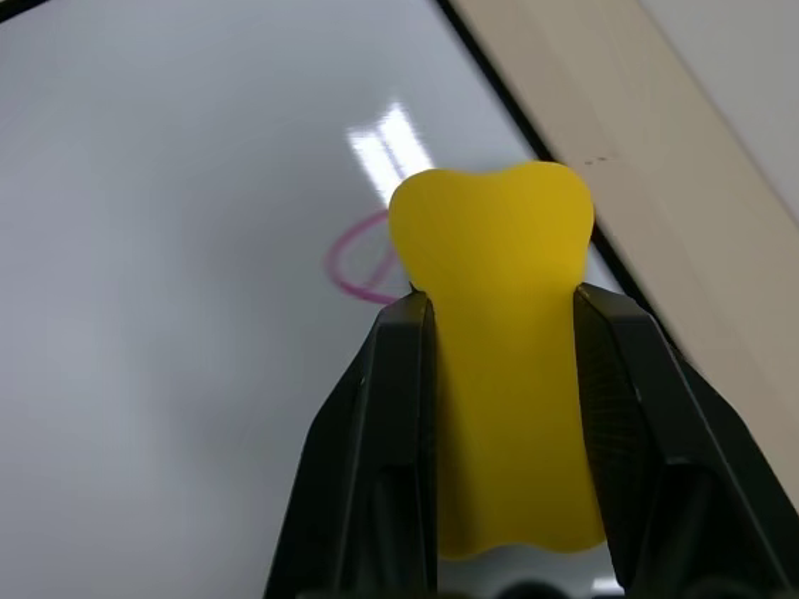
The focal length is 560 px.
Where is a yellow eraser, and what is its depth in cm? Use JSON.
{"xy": [500, 342], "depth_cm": 9.3}
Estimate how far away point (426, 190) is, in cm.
10.1
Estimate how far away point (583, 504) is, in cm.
8.5
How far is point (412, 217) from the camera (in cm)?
9.9
